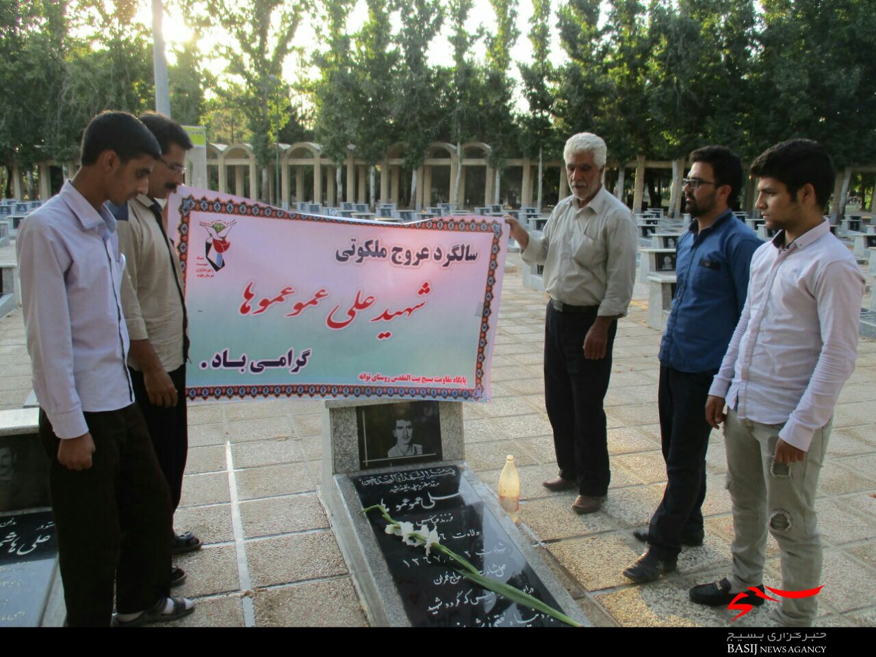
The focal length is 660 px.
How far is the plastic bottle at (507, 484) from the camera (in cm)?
323.4
